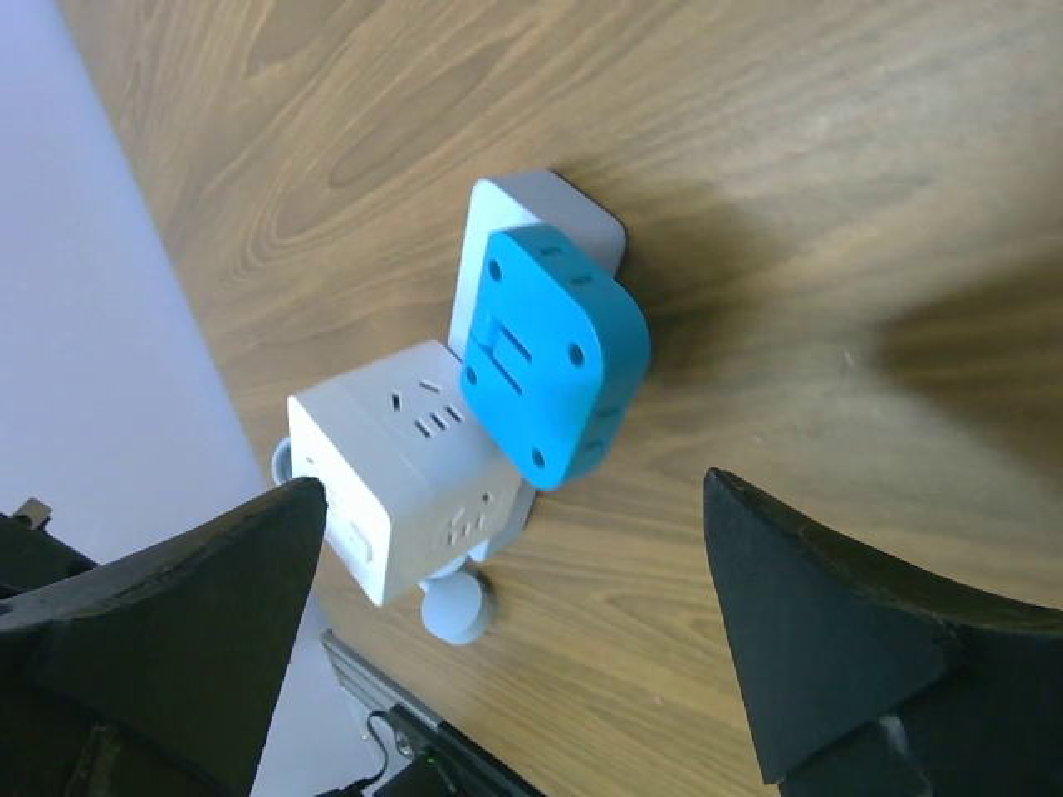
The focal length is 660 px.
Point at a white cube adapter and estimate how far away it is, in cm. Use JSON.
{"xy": [419, 482], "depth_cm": 19.9}
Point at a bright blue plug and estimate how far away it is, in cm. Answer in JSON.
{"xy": [558, 336], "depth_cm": 16.1}
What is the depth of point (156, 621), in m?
0.084
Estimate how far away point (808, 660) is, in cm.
9.2
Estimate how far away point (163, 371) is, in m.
0.681
